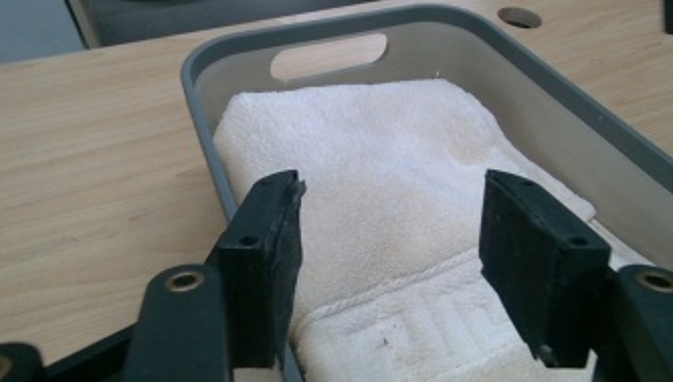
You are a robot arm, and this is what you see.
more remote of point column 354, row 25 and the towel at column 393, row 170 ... point column 354, row 25
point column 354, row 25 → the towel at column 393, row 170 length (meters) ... 0.114
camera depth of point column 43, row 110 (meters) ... 0.338
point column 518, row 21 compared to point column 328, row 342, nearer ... point column 328, row 342
